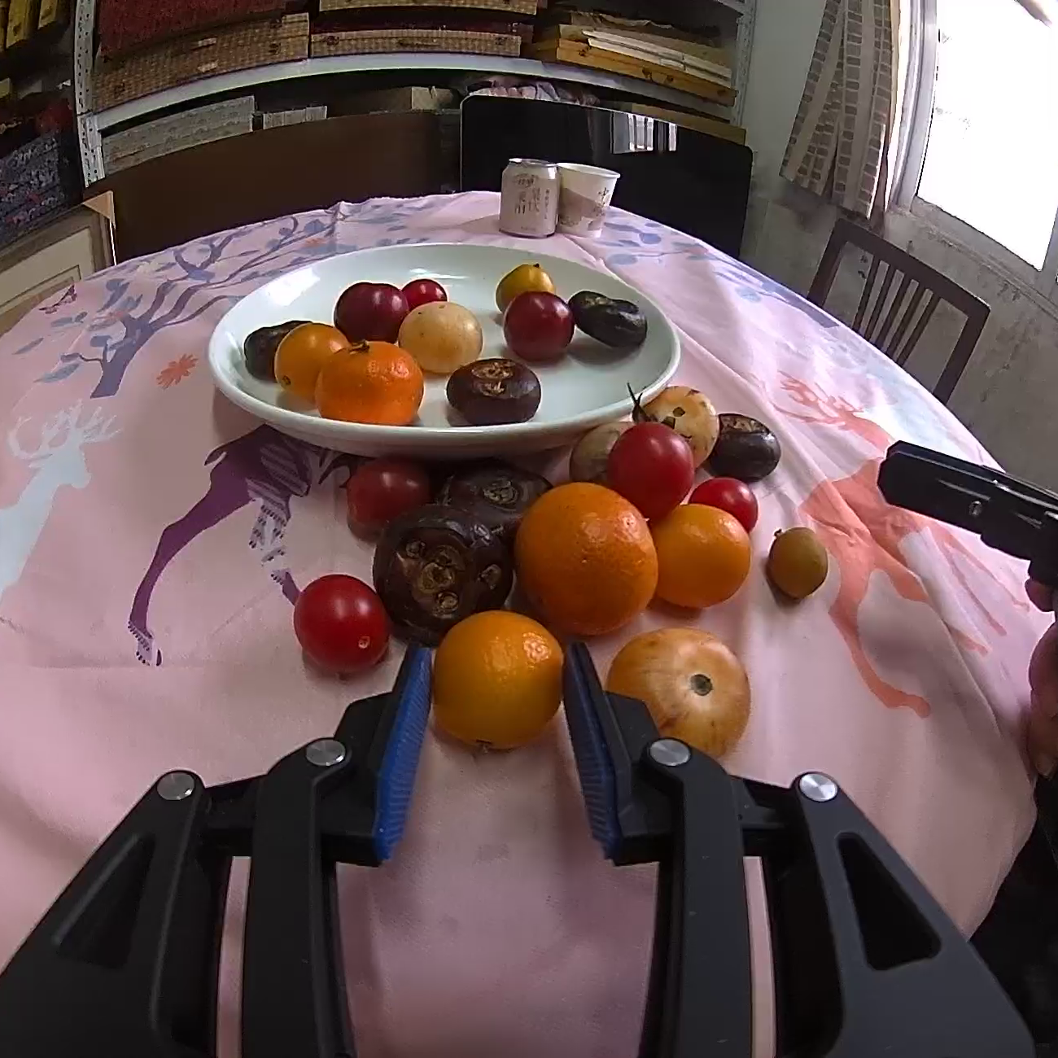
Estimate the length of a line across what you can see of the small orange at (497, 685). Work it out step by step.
True span ~ 3.7 cm
Endpoints: (493, 749), (502, 610)
Span in the image = sqrt((502 - 493)**2 + (749 - 610)**2) = 139 px
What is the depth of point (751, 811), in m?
0.065
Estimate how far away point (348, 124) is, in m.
0.845
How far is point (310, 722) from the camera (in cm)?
13.4
